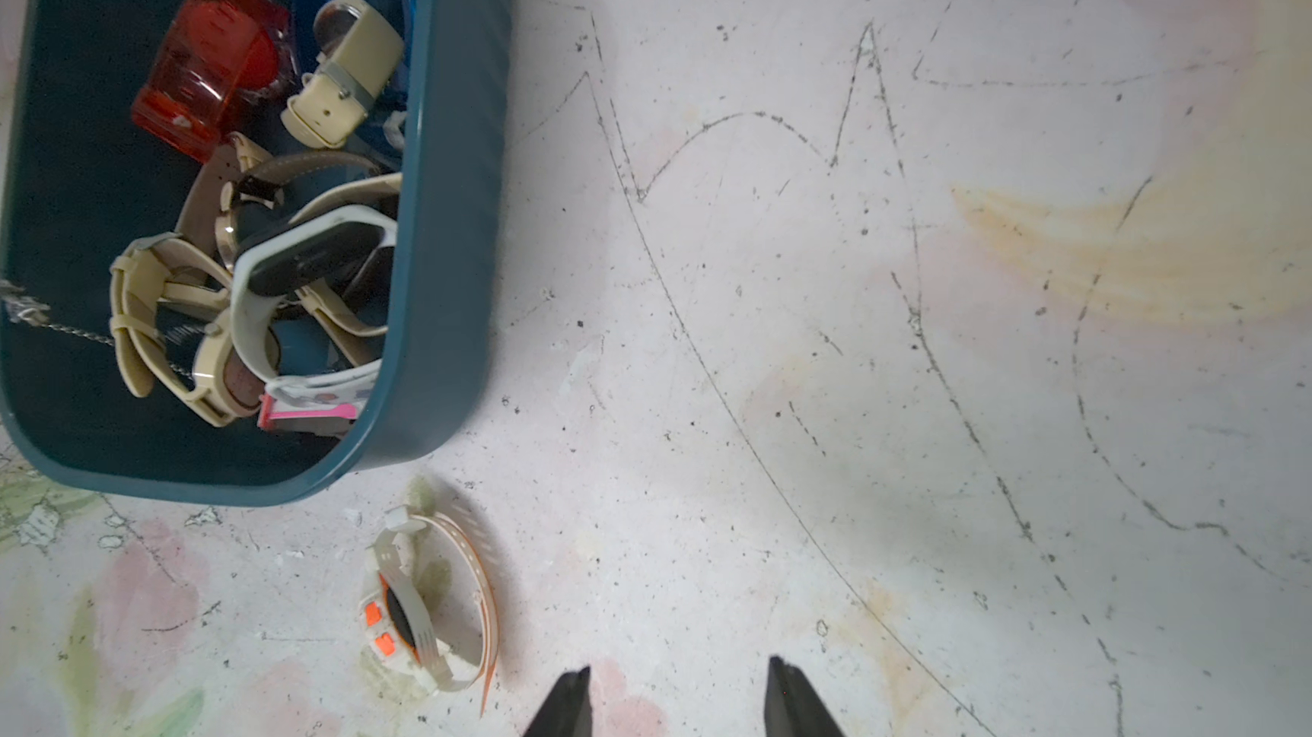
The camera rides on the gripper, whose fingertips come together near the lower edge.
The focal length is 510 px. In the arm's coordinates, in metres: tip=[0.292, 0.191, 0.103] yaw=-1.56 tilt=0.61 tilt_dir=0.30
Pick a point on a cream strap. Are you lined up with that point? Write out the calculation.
Cream strap: at (403, 522)
Spot straight below the gripper: (723, 591)
Error right in the image ≈ -0.117 m
Error up in the image ≈ 0.020 m
Image right, in the arm's axes = (cos(yaw), sin(yaw)) = (cos(-1.56), sin(-1.56)) = (0.011, -1.000)
Image up, in the arm's axes = (-sin(yaw), cos(yaw)) = (1.000, 0.011)
Move = error right × image right + error up × image up = -0.117 × (0.011, -1.000) + 0.020 × (1.000, 0.011) = (0.019, 0.117) m
Goal = tip + move = (0.292, 0.191) + (0.019, 0.117) = (0.311, 0.308) m
Length of the move = √(0.019² + 0.117²) = 0.119 m
Lined up (within 0.02 m)? 0.119 ≥ 0.02, so no
